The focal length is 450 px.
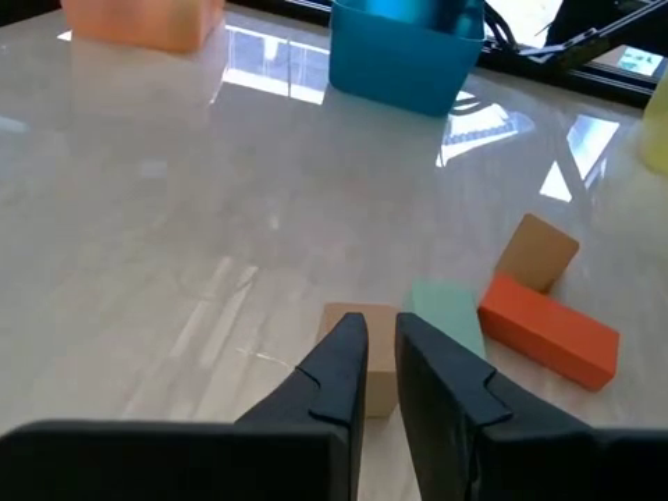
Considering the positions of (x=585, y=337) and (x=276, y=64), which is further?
(x=276, y=64)

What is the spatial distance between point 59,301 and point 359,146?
21.6cm

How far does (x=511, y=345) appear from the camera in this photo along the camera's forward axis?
203 millimetres

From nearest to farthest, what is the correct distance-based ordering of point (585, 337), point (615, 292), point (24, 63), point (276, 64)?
point (585, 337)
point (615, 292)
point (24, 63)
point (276, 64)

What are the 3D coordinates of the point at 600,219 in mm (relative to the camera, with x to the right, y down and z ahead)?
(182, -21, 309)

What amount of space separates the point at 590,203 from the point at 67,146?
34.7 cm

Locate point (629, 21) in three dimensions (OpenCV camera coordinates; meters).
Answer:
(0.306, -0.237, 0.470)

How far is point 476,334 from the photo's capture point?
7.33 inches

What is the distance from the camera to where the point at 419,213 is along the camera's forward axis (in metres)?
0.273

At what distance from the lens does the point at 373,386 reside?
0.154 meters

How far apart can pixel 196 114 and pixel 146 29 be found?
128mm

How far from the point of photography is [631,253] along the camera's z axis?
0.933 feet

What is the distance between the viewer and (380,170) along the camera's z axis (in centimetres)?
30.4

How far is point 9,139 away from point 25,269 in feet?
0.376

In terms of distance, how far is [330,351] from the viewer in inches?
3.18

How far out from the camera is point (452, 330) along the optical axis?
0.185 m

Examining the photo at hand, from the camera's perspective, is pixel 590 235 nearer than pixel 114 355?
No

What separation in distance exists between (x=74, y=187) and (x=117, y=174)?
0.94 inches

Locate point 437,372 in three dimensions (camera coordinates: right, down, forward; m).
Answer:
(0.017, 0.019, 0.072)

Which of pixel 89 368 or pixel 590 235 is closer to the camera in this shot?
pixel 89 368

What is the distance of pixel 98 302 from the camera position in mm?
183

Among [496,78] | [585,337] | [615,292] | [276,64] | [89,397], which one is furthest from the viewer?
[496,78]
